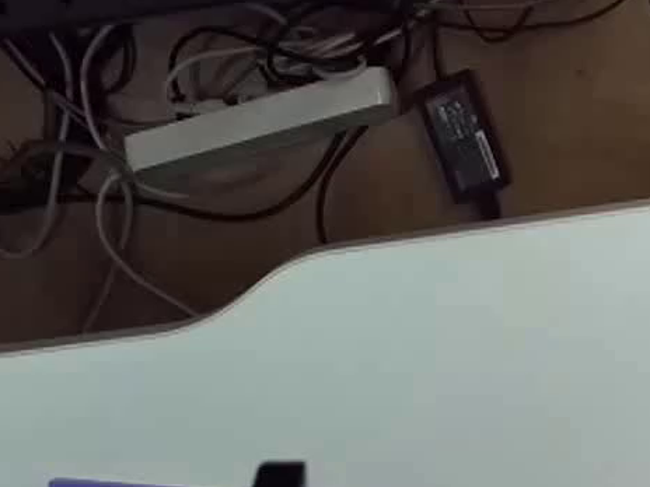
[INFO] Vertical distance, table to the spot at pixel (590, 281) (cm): 0.0
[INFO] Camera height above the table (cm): 48.6
